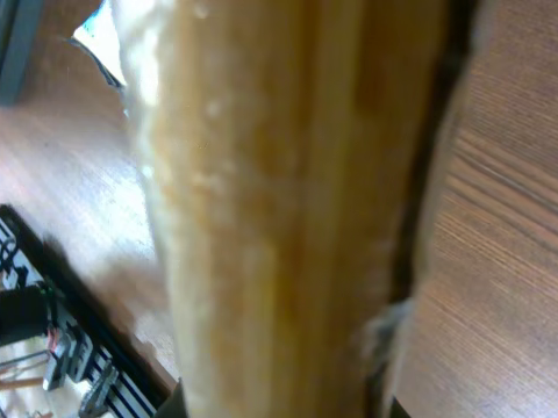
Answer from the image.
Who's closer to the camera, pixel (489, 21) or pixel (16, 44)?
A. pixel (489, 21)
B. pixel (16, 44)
A

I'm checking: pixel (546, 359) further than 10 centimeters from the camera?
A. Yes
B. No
A

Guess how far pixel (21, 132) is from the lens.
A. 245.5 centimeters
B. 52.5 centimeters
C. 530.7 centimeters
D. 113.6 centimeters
B

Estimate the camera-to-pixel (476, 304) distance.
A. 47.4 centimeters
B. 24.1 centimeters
B

